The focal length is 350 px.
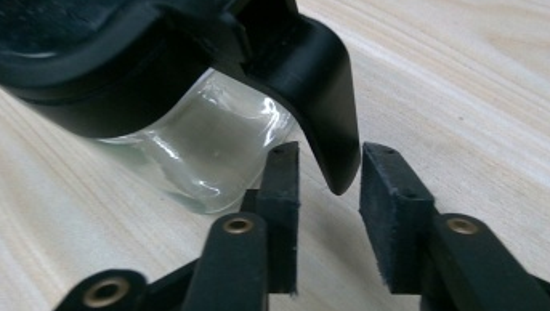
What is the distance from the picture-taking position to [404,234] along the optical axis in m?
0.07

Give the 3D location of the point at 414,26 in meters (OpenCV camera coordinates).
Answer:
(0.066, -0.062, 0.160)

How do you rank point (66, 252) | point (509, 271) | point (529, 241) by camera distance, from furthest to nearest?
point (66, 252)
point (529, 241)
point (509, 271)

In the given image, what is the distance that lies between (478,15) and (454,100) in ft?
0.17

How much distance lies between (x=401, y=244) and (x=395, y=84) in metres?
0.09

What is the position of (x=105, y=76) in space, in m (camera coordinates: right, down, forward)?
(-0.032, -0.015, 0.068)

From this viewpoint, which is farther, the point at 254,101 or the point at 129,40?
the point at 254,101

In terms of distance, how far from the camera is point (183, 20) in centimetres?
6.9

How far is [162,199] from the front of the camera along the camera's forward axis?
0.14 meters

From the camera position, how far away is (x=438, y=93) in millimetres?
143

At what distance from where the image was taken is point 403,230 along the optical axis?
0.07 m

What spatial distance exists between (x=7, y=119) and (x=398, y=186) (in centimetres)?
18.7

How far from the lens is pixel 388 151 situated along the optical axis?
0.09 metres

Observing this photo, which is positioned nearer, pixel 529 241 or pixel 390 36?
pixel 529 241

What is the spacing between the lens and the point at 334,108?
74mm

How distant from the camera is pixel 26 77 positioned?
0.221 feet

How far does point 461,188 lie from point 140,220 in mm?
125

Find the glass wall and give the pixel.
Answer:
(210, 149)
